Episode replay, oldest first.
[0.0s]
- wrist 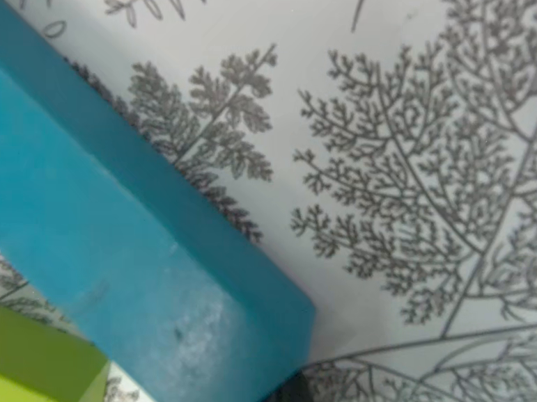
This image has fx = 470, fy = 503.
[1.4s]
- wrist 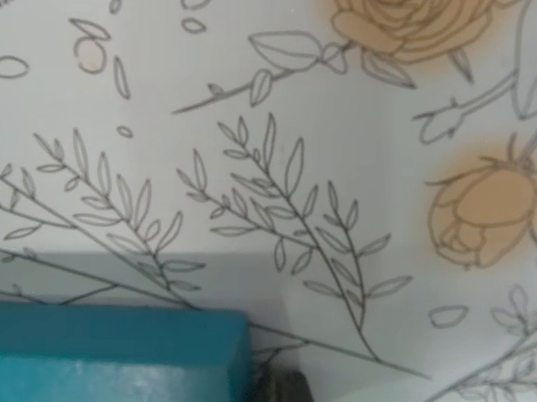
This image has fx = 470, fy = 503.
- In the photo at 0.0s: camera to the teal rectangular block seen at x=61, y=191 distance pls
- 79mm
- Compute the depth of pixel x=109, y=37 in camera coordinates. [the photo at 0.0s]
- 82mm
